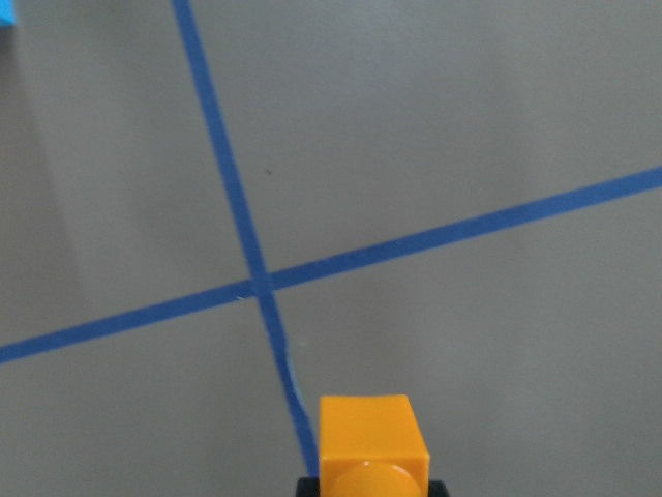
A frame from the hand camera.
Prompt: Tell me the distance from the viewpoint to the spot at (120,201). [inches]
Response: about 10.4 inches

Prompt: Depth estimate for the spot at (518,311), please. [inches]
Response: about 9.9 inches

Prompt: depth from camera for the spot at (305,173)
[inches]
Response: about 10.1 inches

Prompt: Depth reading at the spot at (210,413) in inches?
Response: about 10.6 inches

Prompt: Report the depth value at the spot at (106,448). [inches]
Response: about 10.8 inches

Prompt: how far away is the spot at (395,327) from the camera in this shot
[inches]
Response: about 10.1 inches

Prompt: How far is the spot at (120,201) away from the spot at (305,173) in inches?
Response: about 4.1 inches

